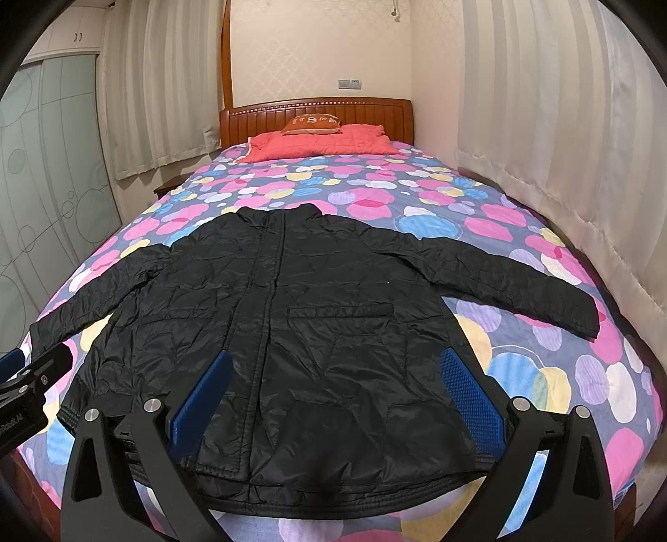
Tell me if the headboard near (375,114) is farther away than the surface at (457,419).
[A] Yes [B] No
A
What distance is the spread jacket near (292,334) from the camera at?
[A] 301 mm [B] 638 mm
A
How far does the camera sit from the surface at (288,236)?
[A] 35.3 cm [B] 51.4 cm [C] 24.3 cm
B
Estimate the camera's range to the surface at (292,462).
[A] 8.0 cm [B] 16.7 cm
B
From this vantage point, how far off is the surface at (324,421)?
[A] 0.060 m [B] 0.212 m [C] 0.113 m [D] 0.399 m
B
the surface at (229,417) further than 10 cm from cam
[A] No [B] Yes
B
